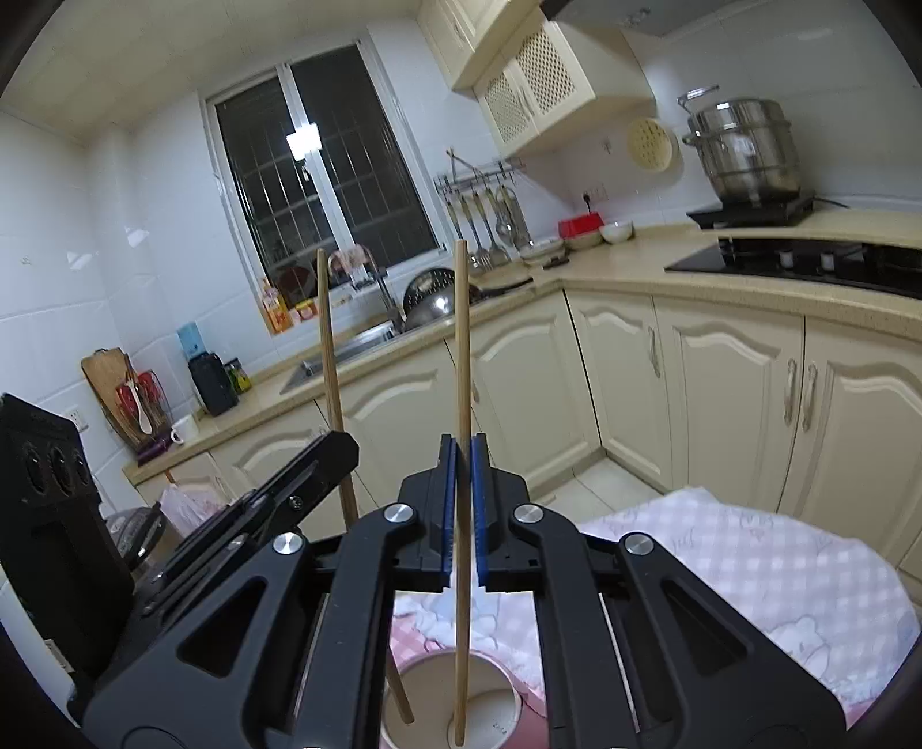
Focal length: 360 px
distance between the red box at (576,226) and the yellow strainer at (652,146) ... 55.4 centimetres
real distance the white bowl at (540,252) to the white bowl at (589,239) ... 23.9 centimetres
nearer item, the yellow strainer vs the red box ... the yellow strainer
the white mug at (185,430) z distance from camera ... 92.5 centimetres
